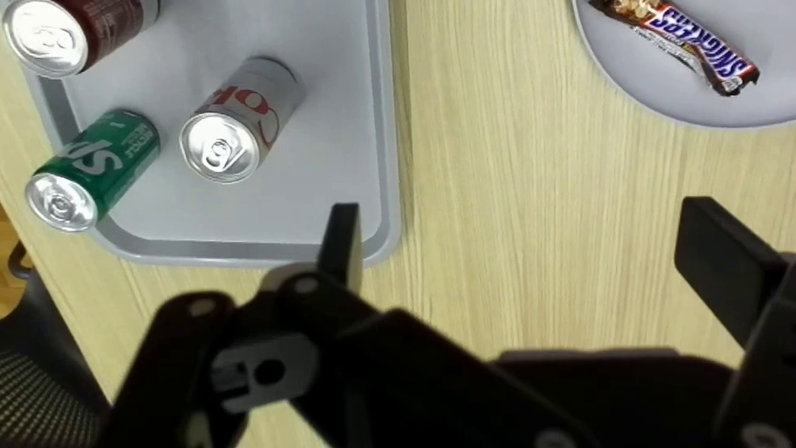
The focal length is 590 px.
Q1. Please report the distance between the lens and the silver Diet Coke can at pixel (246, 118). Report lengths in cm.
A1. 39cm

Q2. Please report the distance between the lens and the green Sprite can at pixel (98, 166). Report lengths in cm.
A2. 44cm

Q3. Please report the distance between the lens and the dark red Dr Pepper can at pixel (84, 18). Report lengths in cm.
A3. 37cm

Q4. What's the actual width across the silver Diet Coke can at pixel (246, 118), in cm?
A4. 5cm

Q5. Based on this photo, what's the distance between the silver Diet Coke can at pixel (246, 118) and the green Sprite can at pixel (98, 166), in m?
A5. 0.14m

